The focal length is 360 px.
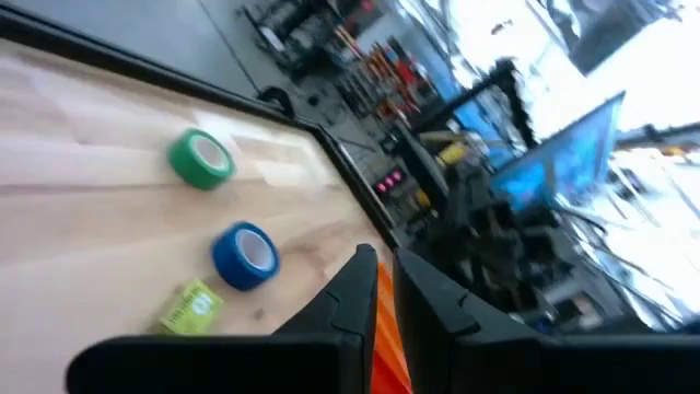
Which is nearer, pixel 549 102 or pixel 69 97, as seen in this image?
pixel 69 97

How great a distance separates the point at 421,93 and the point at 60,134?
360.0 cm

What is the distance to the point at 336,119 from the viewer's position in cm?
371.1

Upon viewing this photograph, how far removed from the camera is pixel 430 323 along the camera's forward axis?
7.0 cm

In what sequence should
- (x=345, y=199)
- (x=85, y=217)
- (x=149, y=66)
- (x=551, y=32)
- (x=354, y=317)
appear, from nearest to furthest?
(x=354, y=317) → (x=85, y=217) → (x=149, y=66) → (x=345, y=199) → (x=551, y=32)

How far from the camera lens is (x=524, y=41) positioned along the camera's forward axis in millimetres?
3427

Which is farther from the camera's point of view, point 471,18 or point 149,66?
point 471,18

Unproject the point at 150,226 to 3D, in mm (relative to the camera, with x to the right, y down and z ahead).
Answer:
(-151, 19, 262)

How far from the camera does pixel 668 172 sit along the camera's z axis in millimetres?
3246

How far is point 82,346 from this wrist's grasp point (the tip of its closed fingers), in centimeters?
18.1

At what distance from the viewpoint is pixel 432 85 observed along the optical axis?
355.6 centimetres

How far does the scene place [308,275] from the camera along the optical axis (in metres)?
0.44

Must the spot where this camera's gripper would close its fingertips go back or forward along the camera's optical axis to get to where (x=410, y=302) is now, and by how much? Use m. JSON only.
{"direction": "back", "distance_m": 0.027}

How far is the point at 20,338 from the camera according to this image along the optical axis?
0.17m

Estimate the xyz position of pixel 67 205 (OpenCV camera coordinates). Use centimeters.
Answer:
(-18.0, 0.3, 22.1)

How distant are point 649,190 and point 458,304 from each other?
427.2cm

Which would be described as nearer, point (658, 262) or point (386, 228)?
point (386, 228)

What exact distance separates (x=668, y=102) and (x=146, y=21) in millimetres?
4107

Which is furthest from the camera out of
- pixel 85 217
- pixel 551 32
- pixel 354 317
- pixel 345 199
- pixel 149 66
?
pixel 551 32

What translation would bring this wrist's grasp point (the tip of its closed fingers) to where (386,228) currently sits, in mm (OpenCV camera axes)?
(69, 46, 727)

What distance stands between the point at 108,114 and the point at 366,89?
353.3 centimetres

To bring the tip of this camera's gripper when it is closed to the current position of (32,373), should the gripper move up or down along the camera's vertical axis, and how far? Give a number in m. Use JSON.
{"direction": "down", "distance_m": 0.062}

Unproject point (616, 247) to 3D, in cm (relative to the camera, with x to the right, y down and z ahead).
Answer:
(255.7, 46.0, 340.2)

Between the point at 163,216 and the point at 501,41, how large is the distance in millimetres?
3932

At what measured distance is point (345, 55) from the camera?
363.9cm

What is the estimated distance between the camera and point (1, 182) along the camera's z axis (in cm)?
19.9

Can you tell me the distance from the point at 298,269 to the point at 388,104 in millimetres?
3415
